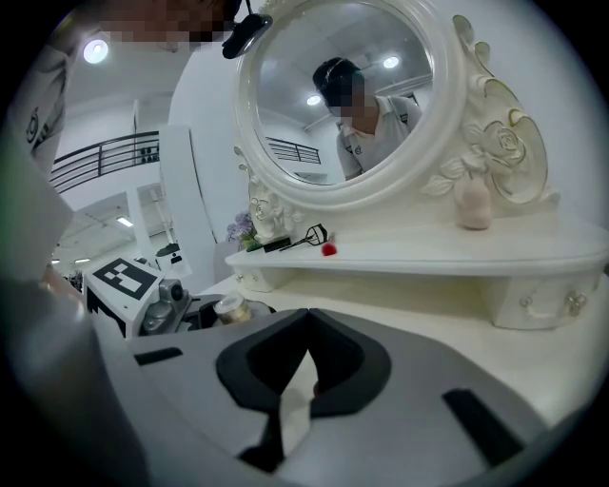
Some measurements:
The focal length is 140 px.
the spot at (405,314) camera range (inches): 5.9
deeper of the spot at (337,220) and the spot at (200,308): spot at (337,220)
the spot at (225,315) or the spot at (385,173) nearer camera: spot at (225,315)
depth at the spot at (205,181) (inches): 35.9
the spot at (382,257) distance from lens (inches): 5.7
